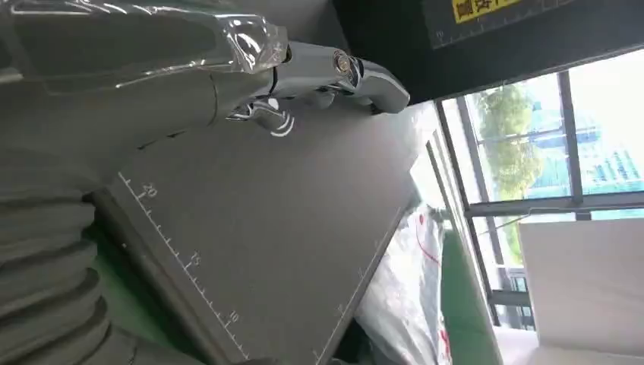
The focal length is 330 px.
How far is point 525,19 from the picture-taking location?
290 millimetres

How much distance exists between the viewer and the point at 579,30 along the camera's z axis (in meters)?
0.279

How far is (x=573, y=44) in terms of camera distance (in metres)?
0.285

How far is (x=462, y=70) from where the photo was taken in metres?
0.335

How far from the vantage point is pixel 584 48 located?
0.925 feet

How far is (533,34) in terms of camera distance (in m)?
0.293

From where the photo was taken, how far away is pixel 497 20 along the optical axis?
300mm

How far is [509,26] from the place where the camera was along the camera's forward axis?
0.297m

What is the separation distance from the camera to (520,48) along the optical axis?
0.303 m
